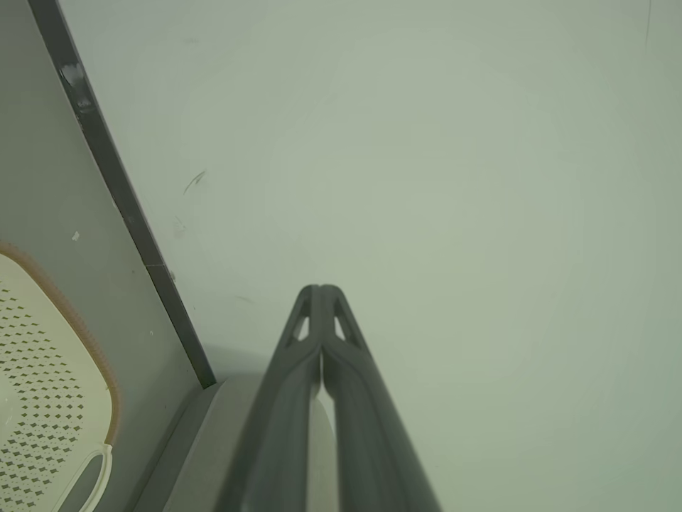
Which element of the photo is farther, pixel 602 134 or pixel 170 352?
pixel 170 352

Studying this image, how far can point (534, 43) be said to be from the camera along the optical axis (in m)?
0.462

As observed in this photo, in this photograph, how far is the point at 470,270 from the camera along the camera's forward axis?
633mm

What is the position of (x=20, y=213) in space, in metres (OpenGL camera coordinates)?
(-0.465, 0.063, -0.467)

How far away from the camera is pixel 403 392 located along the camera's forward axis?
2.665 feet

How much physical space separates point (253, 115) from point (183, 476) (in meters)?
0.647

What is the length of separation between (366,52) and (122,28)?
376mm

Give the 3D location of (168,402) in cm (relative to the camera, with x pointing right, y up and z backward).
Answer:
(-40.2, -34.4, -76.6)

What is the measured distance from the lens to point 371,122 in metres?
0.537

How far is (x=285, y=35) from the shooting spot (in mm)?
494

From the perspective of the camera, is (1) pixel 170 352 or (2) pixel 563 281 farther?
(1) pixel 170 352

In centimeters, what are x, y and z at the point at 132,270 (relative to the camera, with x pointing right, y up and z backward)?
(-43.1, -3.0, -68.9)

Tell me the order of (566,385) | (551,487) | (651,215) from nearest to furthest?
(651,215) < (566,385) < (551,487)

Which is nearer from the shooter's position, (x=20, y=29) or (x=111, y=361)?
(x=20, y=29)

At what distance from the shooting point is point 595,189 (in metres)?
0.536

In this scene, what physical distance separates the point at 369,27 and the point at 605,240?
1.641ft

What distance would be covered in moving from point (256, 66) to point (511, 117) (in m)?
0.383

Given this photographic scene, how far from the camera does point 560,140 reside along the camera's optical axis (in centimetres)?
51.2

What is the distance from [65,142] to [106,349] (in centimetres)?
37.0

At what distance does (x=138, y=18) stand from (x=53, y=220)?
0.338 metres

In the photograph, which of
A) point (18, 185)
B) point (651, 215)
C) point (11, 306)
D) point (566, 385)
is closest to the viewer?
point (11, 306)

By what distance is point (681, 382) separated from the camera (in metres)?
0.675

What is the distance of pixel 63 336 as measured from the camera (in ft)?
1.262
